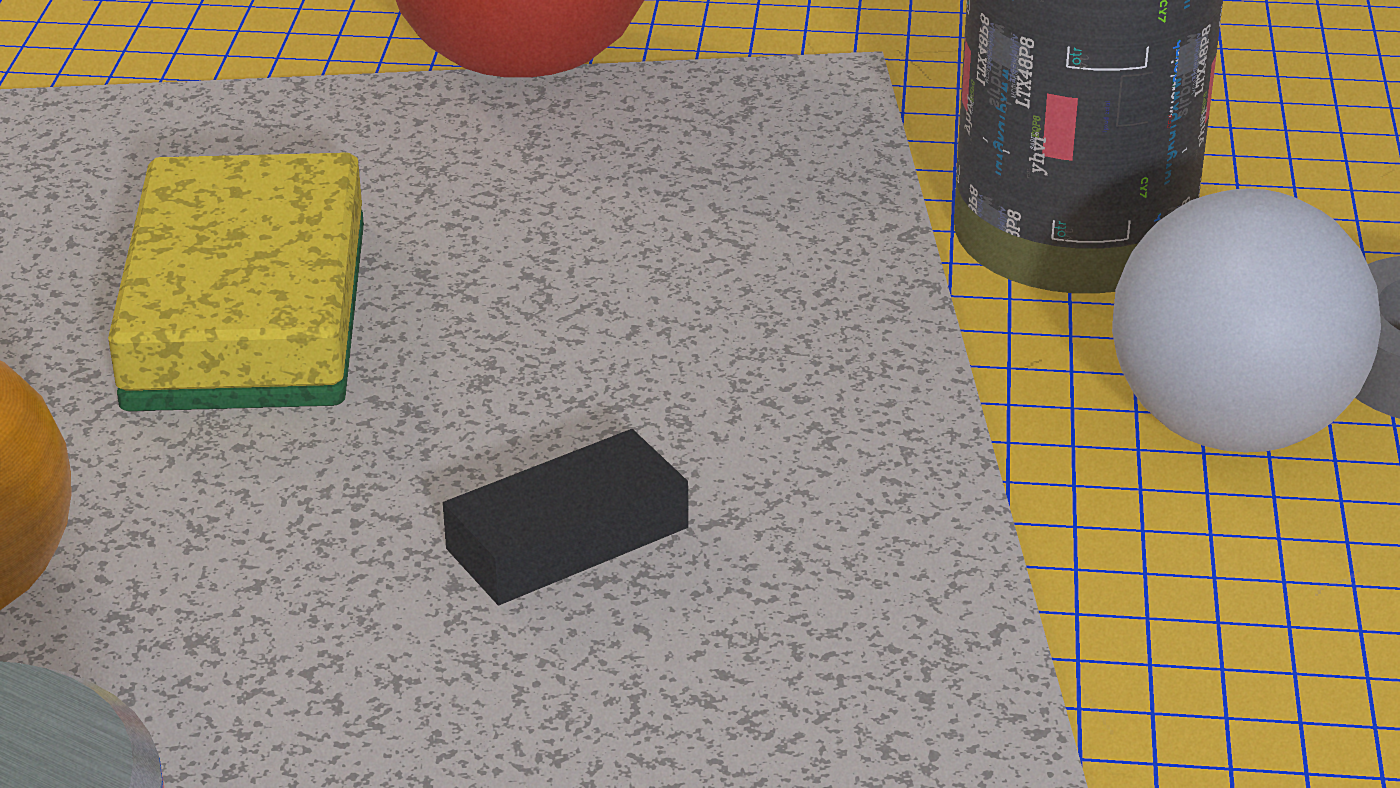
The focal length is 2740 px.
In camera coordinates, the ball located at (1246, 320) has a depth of 66 cm.
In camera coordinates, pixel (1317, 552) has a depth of 67 cm.
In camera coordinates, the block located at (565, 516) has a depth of 66 cm.
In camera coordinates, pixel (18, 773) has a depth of 43 cm.
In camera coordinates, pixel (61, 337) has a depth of 75 cm.
